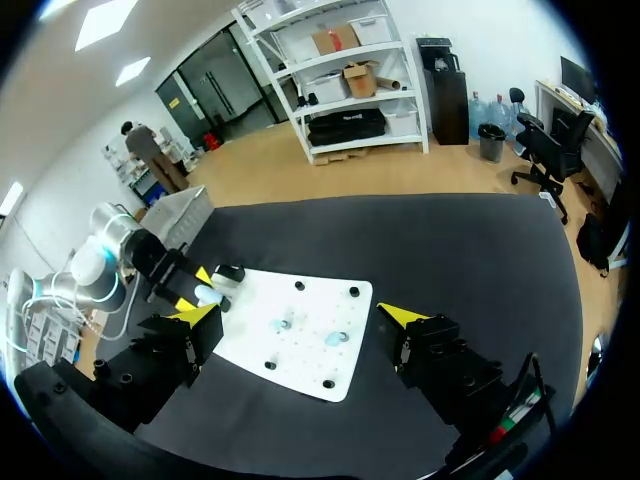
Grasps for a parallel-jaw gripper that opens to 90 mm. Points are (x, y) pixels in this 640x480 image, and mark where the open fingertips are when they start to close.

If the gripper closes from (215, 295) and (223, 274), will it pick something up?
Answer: No

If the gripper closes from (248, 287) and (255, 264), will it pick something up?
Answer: No

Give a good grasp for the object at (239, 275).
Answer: [[227, 289], [234, 262]]

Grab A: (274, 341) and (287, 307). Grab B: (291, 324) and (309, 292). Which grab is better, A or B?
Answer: A

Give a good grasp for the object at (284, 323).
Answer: [[277, 334], [288, 314]]

